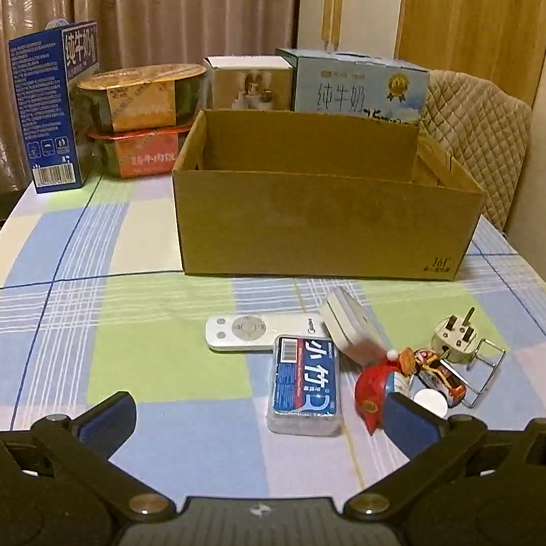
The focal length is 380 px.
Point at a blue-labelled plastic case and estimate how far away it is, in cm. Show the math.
Position in the image: (304, 385)
Edge pixels: (272, 384), (338, 387)
Size in the image = sqrt((338 - 272)^2 + (387 - 384)^2) = 66 px
Real size: about 5.2 cm
Depth = focal length * real size / size in the image = 380 * 5.2 / 66 = 29.9 cm
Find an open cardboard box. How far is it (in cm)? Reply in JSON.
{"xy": [320, 221], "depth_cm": 37.3}
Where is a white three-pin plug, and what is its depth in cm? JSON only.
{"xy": [454, 335], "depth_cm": 34.4}
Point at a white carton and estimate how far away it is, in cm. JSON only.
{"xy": [248, 82], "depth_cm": 52.5}
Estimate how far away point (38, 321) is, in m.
0.360
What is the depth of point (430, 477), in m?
0.066
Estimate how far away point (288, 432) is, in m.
0.286
